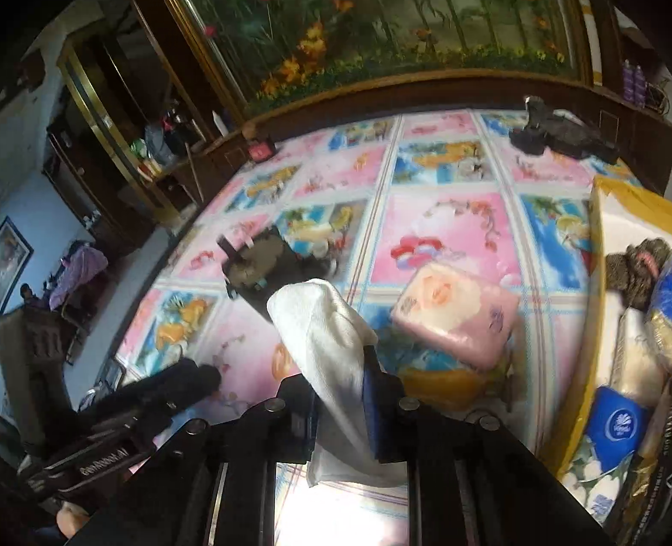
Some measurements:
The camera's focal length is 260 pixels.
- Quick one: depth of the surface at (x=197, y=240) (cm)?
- 40 cm
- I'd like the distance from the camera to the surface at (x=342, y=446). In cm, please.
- 9 cm
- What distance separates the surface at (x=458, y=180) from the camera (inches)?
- 11 in
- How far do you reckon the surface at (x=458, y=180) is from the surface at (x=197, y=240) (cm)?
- 39 cm
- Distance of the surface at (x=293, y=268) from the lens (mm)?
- 212 mm
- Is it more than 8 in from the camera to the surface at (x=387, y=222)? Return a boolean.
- True
